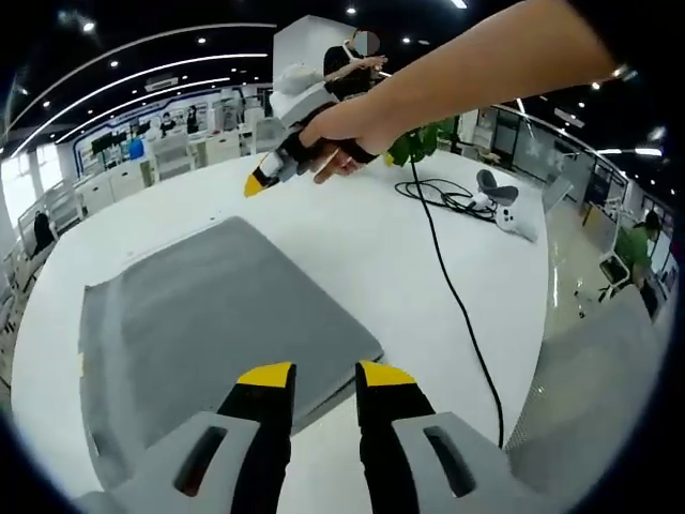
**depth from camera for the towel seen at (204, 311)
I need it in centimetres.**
Around 24.1 centimetres.

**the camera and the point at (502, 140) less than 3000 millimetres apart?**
No.

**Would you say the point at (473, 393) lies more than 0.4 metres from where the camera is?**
No.

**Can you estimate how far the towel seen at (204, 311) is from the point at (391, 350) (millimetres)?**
Around 222 millimetres.

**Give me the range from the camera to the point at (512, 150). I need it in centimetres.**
Around 402.2 centimetres.

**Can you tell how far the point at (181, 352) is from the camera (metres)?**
Around 0.190 metres.

